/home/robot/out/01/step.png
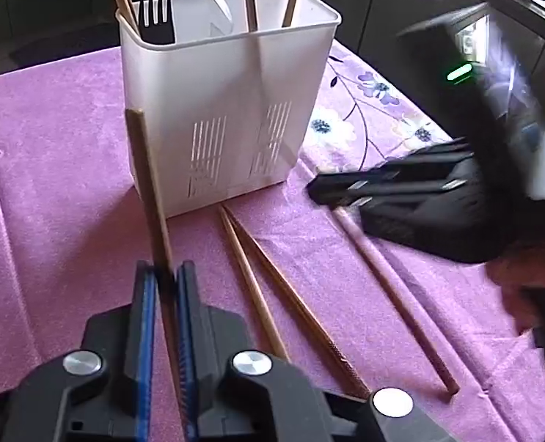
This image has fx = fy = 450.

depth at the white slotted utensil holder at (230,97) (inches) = 11
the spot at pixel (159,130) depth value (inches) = 11
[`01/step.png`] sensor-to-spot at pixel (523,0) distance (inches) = 29
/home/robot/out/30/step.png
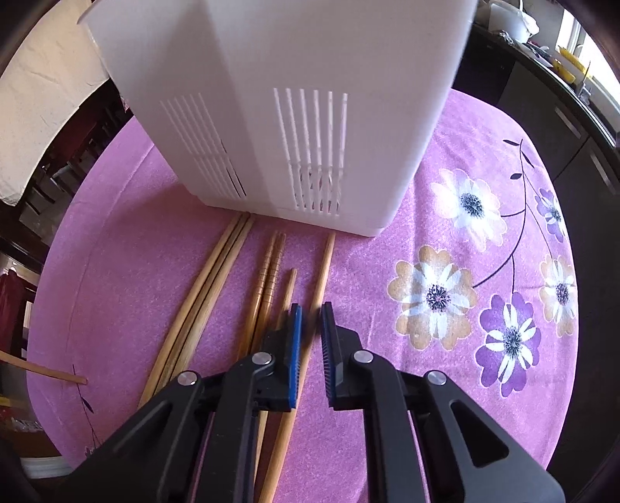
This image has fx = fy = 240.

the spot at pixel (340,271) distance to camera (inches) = 5
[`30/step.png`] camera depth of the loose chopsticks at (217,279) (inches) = 5
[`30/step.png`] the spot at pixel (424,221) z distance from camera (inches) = 6
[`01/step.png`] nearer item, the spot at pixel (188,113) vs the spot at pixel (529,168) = spot at pixel (529,168)
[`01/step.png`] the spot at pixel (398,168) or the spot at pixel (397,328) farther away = spot at pixel (397,328)
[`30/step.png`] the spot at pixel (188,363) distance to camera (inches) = 5
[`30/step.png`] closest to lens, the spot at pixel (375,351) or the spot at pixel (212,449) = spot at pixel (212,449)
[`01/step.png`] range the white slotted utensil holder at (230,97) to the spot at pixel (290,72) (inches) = 2
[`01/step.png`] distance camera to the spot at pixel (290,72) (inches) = 12
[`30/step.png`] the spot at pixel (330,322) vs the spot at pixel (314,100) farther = spot at pixel (330,322)
